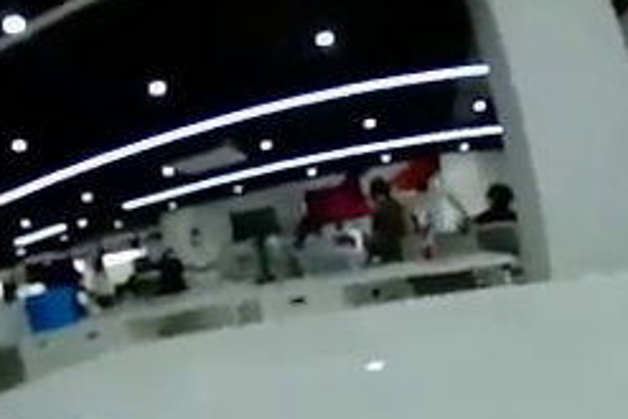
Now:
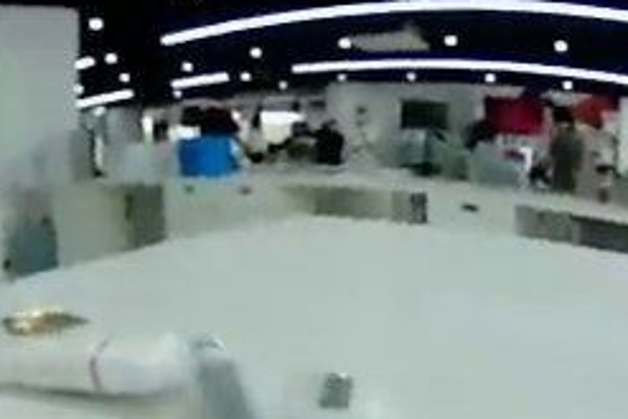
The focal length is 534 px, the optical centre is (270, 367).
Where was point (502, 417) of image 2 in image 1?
out of view
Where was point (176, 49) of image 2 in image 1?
[12, 207]
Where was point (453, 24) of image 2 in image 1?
[265, 128]
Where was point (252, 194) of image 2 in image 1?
[99, 336]
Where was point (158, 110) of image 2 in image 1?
[5, 272]
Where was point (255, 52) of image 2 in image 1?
[86, 196]
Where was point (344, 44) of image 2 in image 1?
[168, 172]
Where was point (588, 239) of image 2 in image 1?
[421, 292]
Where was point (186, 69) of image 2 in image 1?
[25, 226]
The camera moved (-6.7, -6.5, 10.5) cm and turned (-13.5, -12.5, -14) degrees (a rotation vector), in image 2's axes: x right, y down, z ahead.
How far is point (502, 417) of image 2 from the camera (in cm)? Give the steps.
Match in image 1: out of view, so can't triangulate
Depth by eye ≈ 26.7 cm
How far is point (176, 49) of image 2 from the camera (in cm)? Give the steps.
Match in image 1: (12, 207)
Lens distortion: too large to triangulate
Depth by eye ≈ 509.5 cm
